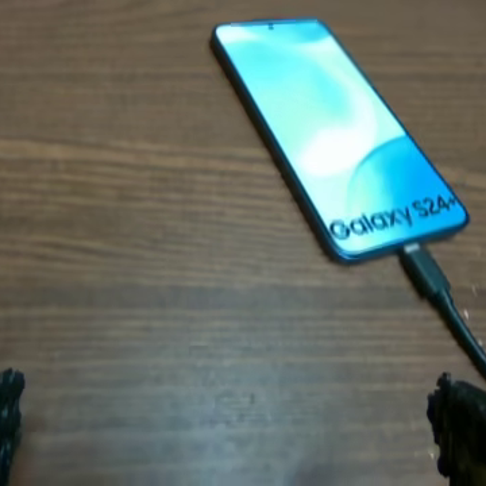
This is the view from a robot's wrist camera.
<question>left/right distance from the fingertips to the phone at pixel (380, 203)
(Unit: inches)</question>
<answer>2.6 inches right</answer>
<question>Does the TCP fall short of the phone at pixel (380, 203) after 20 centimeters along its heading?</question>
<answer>no</answer>
